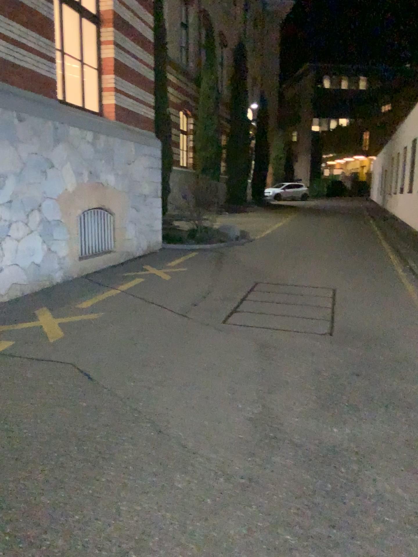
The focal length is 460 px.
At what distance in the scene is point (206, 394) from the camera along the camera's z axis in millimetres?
3379

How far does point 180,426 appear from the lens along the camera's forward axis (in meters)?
2.92

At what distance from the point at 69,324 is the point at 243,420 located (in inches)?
100

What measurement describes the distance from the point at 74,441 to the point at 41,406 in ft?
1.74

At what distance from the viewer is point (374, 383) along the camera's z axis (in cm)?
360

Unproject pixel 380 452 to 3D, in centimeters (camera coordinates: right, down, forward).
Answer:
(101, 105, 269)

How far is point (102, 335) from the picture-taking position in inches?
179

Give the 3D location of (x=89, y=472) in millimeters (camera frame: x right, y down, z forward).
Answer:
(-628, 1056, 2439)

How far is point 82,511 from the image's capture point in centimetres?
216

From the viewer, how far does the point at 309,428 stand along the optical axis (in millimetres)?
2932

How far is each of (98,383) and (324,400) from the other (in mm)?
1679

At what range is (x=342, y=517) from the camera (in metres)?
2.16

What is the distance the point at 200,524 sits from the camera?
211 cm

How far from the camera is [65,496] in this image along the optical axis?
226 centimetres

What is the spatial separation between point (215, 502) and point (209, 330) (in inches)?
102

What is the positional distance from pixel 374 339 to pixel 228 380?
5.72 ft

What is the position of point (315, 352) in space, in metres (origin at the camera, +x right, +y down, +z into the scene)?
(0.98, 0.73, 4.22)
